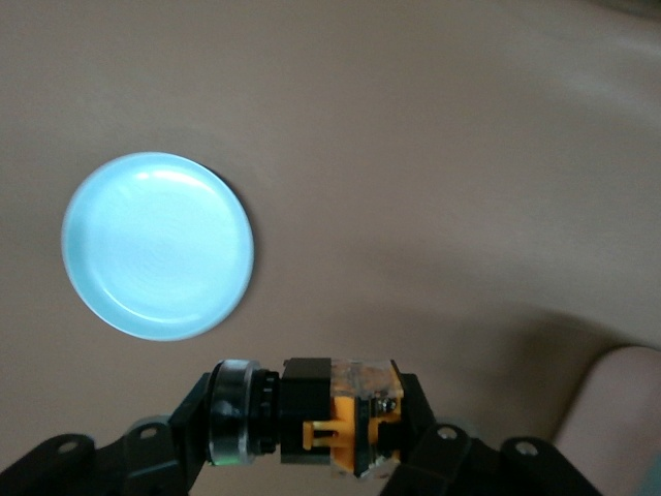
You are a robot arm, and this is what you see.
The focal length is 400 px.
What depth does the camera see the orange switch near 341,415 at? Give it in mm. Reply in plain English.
Approximately 126 mm.
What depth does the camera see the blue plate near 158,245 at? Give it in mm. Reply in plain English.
Approximately 402 mm.
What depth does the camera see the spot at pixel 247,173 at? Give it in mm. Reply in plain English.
Approximately 402 mm.
